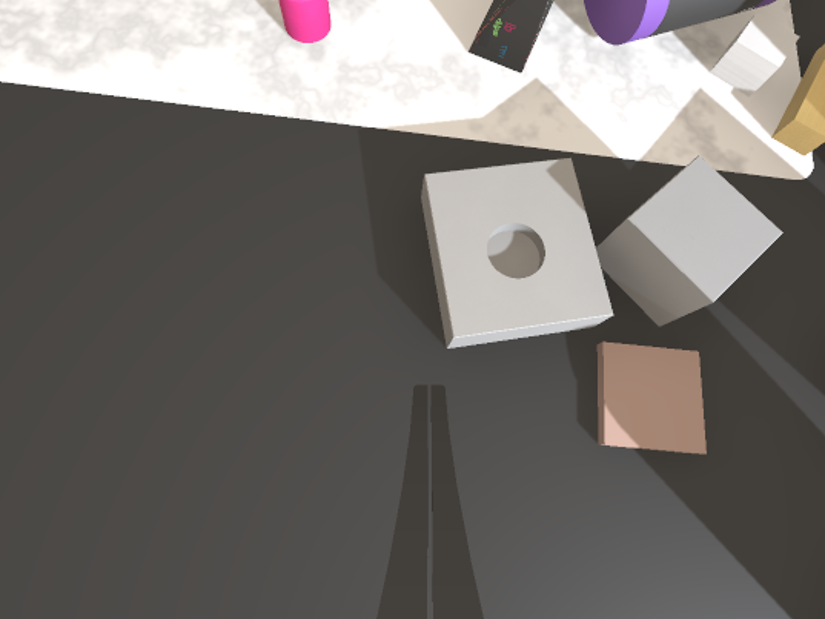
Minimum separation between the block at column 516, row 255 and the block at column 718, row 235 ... 0.8 centimetres
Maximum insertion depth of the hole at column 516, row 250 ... 1.0 centimetres
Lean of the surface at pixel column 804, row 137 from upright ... 0°
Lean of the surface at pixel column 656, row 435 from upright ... 90°
